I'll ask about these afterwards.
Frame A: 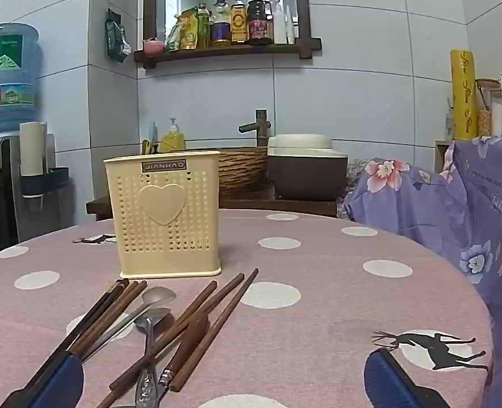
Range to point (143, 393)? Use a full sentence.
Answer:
Judging by eye, point (143, 393) is 20.5cm from the camera.
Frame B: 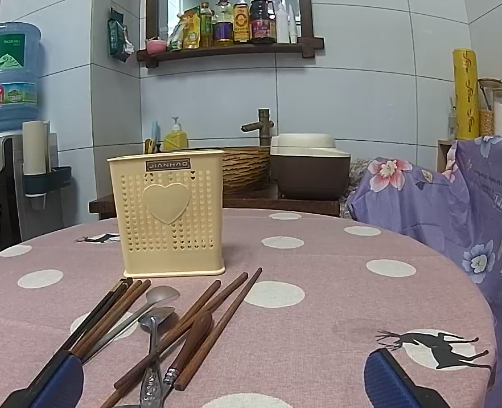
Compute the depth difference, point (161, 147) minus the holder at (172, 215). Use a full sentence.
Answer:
The range offset of point (161, 147) beyond the holder at (172, 215) is 98.6cm.
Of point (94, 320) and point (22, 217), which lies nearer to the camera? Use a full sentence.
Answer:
Of point (22, 217) and point (94, 320), the one nearer the lens is point (94, 320).
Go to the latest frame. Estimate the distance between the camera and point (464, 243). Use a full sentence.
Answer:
The distance from the camera to point (464, 243) is 91.4cm.
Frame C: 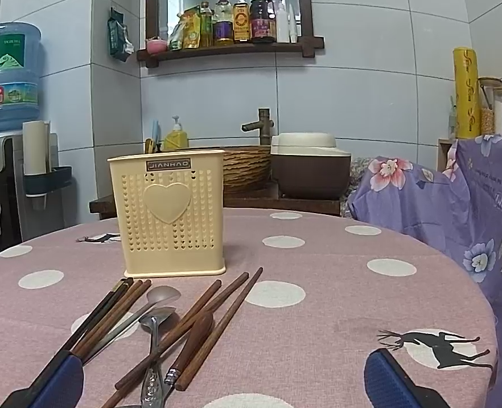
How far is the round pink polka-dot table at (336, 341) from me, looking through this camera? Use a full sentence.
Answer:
The range from the camera to the round pink polka-dot table at (336, 341) is 28.0cm.
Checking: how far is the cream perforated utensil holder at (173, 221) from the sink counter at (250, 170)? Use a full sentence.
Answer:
Measured in 3D, the distance from the cream perforated utensil holder at (173, 221) to the sink counter at (250, 170) is 68.6cm.
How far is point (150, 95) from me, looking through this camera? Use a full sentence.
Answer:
The image puts point (150, 95) at a depth of 145.6cm.
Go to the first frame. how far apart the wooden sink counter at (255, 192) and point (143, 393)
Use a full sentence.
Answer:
A string stretched from the wooden sink counter at (255, 192) to point (143, 393) would measure 92.4cm.
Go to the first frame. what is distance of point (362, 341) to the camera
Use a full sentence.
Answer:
Judging by eye, point (362, 341) is 28.0cm from the camera.
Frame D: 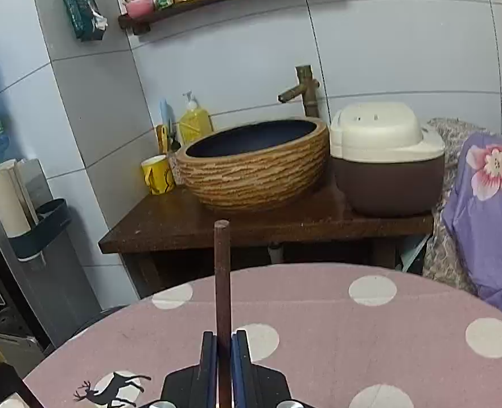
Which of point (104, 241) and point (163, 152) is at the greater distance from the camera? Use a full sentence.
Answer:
Ranking point (104, 241) and point (163, 152) by depth, the farther comes out as point (163, 152).
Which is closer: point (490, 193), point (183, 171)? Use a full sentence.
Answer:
Out of point (490, 193) and point (183, 171), closest to the camera is point (490, 193).
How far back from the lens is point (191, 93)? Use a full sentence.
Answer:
Relative to the camera, point (191, 93) sits at a depth of 109.9cm.
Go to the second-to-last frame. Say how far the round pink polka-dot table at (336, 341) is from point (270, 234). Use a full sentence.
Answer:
As the crow flies, the round pink polka-dot table at (336, 341) to point (270, 234) is 35.5cm.
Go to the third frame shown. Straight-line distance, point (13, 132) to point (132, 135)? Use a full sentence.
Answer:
The direct distance between point (13, 132) and point (132, 135) works out to 53.4cm.
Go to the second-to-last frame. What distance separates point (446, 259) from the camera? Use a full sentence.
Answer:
Point (446, 259) appears at a camera distance of 47.5cm.
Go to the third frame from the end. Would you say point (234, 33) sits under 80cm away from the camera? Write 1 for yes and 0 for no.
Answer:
0
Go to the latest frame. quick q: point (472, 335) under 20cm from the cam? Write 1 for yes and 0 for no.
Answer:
0
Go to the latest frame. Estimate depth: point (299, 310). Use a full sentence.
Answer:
The z-distance from the camera to point (299, 310) is 46.8cm.
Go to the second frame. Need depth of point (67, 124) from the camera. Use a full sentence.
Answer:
The z-distance from the camera to point (67, 124) is 110.2cm.
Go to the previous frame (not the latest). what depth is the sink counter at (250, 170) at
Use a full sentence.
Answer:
In camera coordinates, the sink counter at (250, 170) has a depth of 108.9cm.
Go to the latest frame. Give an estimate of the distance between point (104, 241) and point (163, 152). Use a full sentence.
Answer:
The real-world distance between point (104, 241) and point (163, 152) is approximately 40.5cm.
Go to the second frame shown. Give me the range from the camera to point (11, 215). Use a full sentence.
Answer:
Along the camera's viewing axis, point (11, 215) is 89.3cm out.
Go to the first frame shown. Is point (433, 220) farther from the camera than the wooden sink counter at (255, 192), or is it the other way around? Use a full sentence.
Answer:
Of point (433, 220) and the wooden sink counter at (255, 192), the more remote from the camera is the wooden sink counter at (255, 192).
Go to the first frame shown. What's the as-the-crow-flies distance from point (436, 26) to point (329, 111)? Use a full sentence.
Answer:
As the crow flies, point (436, 26) to point (329, 111) is 66.1cm.
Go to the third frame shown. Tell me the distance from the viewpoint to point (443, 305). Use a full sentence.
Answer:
Along the camera's viewing axis, point (443, 305) is 33.4cm out.
